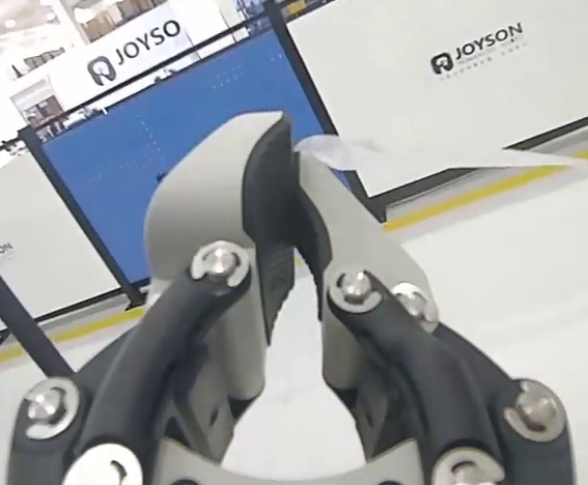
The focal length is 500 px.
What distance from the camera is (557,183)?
205.4 centimetres

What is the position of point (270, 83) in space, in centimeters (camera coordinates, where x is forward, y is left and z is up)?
(223.6, 10.7, 74.0)

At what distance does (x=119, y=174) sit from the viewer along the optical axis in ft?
8.42

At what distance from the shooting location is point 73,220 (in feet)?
8.89

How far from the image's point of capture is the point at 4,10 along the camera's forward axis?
503.7 cm

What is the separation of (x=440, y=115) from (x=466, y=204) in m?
0.42

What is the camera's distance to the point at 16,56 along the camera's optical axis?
5.33m

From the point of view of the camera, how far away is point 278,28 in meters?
2.10

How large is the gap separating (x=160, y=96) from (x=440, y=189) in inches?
57.25

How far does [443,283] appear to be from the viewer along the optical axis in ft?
6.19

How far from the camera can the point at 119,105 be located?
238.6 cm

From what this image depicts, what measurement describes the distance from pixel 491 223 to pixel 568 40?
85.1cm

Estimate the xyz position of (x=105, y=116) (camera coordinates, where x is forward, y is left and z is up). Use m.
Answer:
(2.427, 0.956, 0.633)

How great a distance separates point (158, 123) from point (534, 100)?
1.77m

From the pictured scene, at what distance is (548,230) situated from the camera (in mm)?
1855

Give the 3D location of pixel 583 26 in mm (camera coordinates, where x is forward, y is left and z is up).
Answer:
(1954, -1219, 898)
